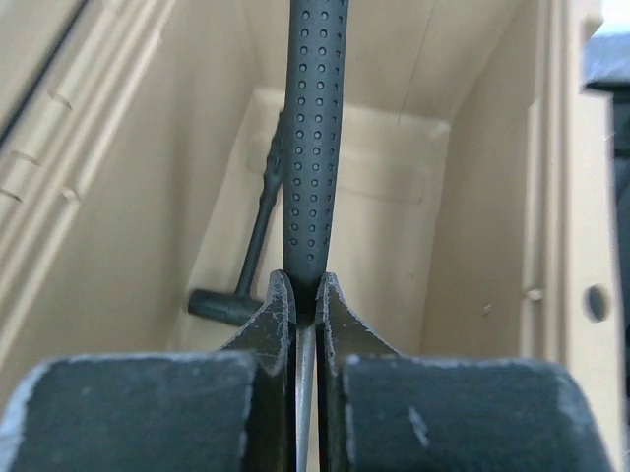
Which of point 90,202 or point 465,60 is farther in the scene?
point 465,60

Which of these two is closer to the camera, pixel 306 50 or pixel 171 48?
pixel 306 50

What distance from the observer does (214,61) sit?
273 mm

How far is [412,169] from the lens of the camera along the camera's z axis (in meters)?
0.36

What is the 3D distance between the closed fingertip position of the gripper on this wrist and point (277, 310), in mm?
45

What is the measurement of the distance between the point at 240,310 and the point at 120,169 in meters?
0.14

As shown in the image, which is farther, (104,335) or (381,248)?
(381,248)

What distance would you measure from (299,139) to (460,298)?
0.16m

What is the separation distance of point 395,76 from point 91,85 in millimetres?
236

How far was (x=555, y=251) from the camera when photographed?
156 mm

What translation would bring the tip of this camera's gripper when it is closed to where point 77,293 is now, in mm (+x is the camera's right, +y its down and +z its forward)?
(-110, 9, 32)

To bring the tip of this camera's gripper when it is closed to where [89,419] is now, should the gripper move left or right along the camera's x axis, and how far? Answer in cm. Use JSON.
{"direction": "left", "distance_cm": 1.6}

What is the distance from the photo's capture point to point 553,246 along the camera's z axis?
157mm

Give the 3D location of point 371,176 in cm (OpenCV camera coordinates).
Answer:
(5.3, -5.6, 35.3)

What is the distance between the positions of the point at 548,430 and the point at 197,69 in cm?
27.2

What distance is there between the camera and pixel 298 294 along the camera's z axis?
4.71 inches

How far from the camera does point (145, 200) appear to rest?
224 mm

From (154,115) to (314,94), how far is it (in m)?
0.13

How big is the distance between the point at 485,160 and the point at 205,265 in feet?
0.74

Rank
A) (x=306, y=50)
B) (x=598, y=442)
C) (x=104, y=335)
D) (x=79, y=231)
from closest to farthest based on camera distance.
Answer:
(x=598, y=442) < (x=306, y=50) < (x=79, y=231) < (x=104, y=335)

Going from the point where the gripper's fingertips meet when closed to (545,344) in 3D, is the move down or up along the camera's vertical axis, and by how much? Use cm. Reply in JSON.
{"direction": "down", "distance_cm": 2.3}

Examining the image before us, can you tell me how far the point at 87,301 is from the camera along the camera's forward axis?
0.19 m

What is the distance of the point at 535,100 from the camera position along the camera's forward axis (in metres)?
0.19

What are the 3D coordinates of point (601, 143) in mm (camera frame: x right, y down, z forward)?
(130, -42, 172)

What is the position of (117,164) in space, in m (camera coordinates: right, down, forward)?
(-0.098, -0.036, 0.192)

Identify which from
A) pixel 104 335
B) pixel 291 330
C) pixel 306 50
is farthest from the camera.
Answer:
pixel 104 335

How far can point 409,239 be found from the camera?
332 millimetres
